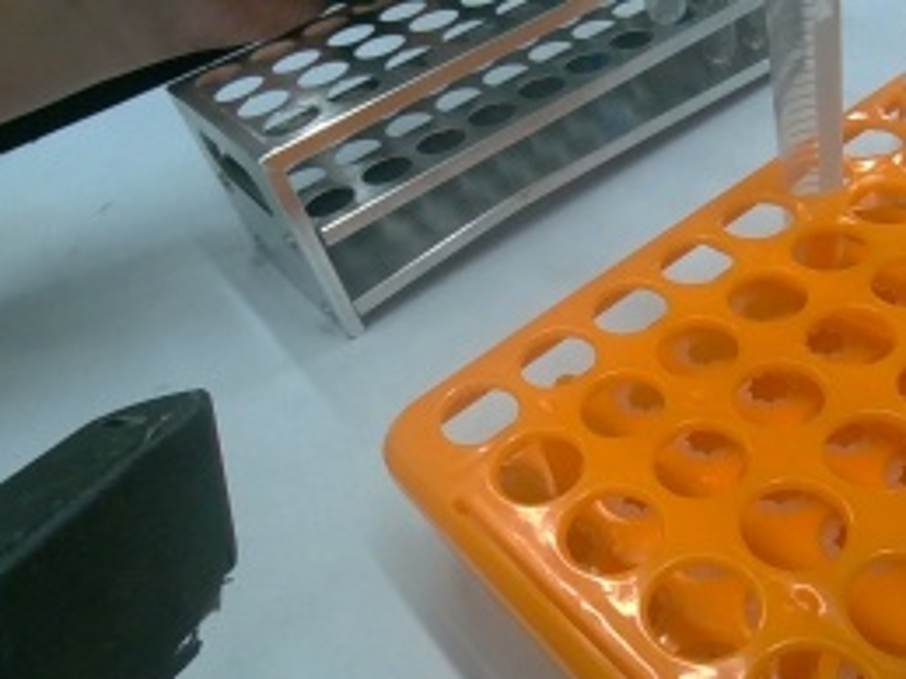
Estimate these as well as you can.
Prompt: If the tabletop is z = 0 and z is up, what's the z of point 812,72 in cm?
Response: Around 8.0 cm

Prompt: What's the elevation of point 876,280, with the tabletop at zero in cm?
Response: Around 4.8 cm

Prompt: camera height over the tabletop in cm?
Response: Around 16.5 cm

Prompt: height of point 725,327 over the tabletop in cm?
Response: Around 4.9 cm

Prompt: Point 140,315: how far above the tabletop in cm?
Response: Around 0.0 cm

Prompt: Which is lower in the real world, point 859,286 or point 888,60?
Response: Point 888,60

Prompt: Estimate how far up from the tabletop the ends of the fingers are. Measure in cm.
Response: Around 7.8 cm

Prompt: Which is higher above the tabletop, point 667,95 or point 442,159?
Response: Point 442,159

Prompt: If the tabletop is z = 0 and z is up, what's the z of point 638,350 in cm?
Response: Around 5.0 cm

